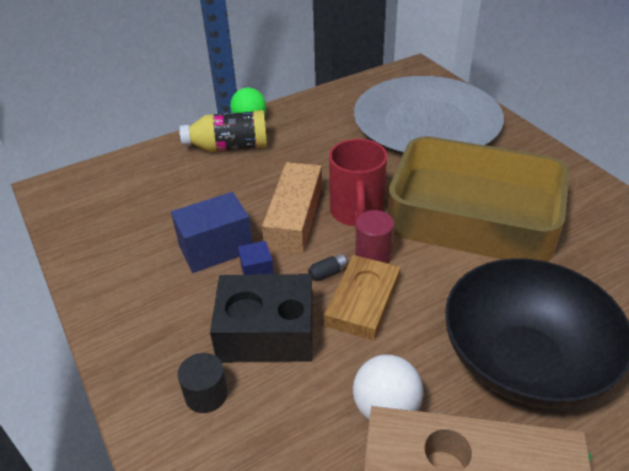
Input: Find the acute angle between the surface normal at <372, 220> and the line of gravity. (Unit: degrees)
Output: 0 deg
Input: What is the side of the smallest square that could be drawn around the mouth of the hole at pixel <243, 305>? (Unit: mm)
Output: 40 mm
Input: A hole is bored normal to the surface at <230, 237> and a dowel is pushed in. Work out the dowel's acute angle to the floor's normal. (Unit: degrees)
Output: 90 deg
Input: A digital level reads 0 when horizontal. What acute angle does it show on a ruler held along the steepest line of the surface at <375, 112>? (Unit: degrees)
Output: 19 deg
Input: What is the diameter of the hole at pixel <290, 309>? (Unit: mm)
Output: 28 mm
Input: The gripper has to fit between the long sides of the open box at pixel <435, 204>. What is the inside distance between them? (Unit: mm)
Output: 141 mm
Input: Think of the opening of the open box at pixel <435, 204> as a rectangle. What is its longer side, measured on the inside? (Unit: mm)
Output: 198 mm
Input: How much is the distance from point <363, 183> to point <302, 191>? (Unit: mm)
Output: 89 mm
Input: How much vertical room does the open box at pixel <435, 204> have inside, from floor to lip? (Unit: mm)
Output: 50 mm
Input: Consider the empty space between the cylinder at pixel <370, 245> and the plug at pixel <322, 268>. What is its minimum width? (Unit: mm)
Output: 16 mm
